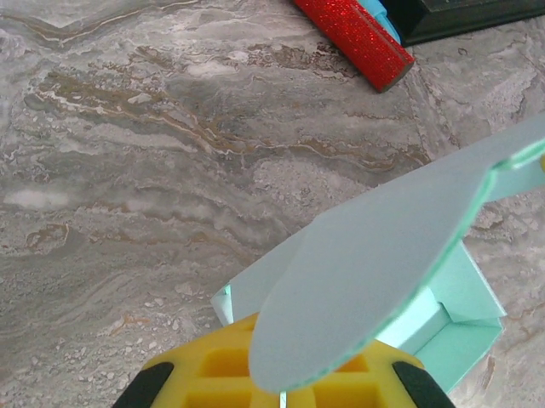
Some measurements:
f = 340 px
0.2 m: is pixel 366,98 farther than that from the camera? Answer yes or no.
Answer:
yes
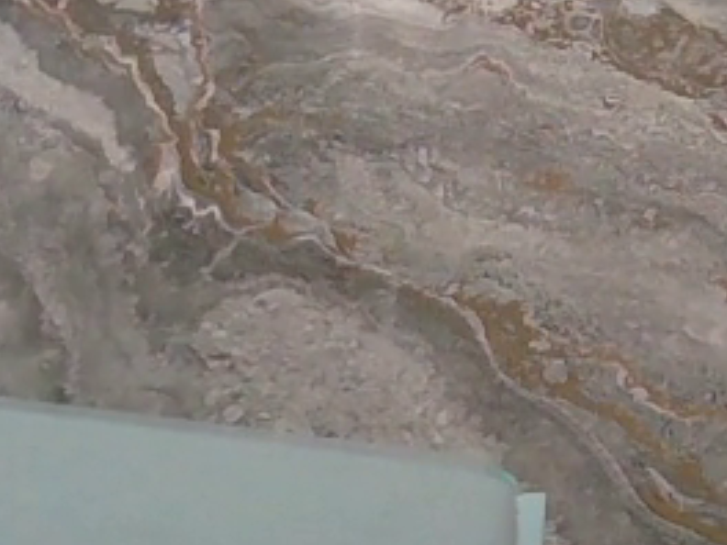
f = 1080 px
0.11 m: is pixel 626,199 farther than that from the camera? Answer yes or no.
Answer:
yes
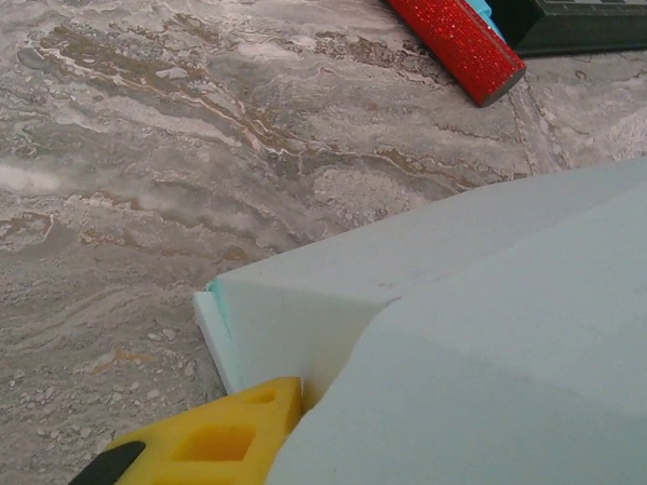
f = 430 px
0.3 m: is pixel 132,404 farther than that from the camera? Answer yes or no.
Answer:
no
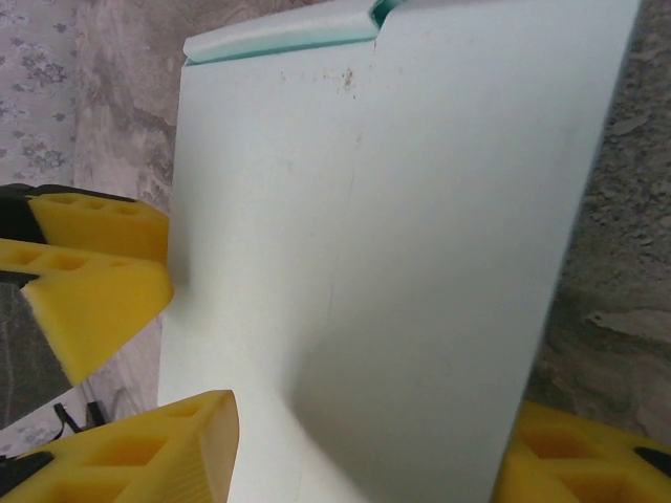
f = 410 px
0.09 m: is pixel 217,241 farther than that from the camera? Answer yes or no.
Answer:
yes
